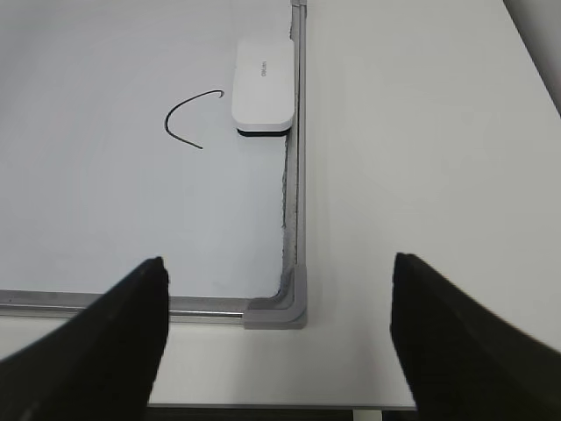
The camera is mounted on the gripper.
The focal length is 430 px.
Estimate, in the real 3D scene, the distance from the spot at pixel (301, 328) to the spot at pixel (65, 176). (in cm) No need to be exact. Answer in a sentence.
As the crow flies, the spot at pixel (301, 328) to the spot at pixel (65, 176) is 26 centimeters.

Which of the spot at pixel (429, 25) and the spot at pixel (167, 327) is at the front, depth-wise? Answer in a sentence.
Between the spot at pixel (429, 25) and the spot at pixel (167, 327), the one closer to the camera is the spot at pixel (167, 327).

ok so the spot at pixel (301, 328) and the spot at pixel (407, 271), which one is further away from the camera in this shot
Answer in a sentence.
In terms of distance to the camera, between the spot at pixel (301, 328) and the spot at pixel (407, 271) the larger belongs to the spot at pixel (301, 328).

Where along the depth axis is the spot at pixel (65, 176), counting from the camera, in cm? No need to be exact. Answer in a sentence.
Relative to the camera, the spot at pixel (65, 176) sits at a depth of 40 centimeters.

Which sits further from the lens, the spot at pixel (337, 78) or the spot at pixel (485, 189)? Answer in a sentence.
In this photo, of the spot at pixel (485, 189) and the spot at pixel (337, 78), the more distant one is the spot at pixel (337, 78).

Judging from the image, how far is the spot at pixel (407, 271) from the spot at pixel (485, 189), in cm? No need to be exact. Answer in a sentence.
The real-world distance between the spot at pixel (407, 271) and the spot at pixel (485, 189) is approximately 33 centimeters.

